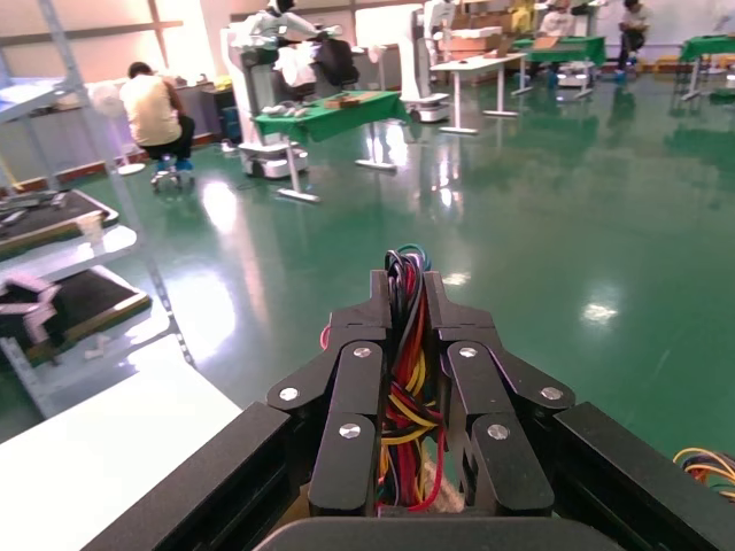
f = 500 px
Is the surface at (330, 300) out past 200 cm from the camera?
Yes

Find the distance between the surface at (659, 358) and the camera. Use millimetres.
2103 mm

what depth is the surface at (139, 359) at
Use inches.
73.9 in

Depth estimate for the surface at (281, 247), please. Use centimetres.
360.8 cm

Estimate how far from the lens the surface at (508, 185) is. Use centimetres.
415.4 cm

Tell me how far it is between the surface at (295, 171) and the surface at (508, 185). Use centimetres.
183.3 cm

